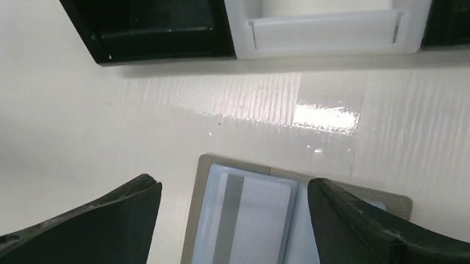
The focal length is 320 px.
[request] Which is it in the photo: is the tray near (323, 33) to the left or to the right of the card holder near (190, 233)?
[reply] right
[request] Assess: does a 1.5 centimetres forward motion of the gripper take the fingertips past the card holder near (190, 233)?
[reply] No.
